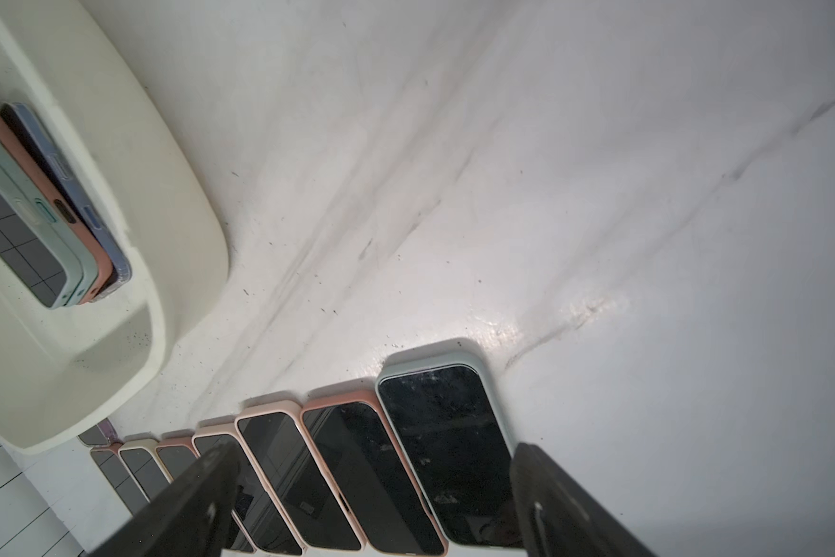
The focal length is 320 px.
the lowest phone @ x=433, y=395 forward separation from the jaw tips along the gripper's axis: 88 millimeters
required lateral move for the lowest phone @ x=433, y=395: right
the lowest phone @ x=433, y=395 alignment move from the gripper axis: right: 35 millimeters; down: 63 millimeters
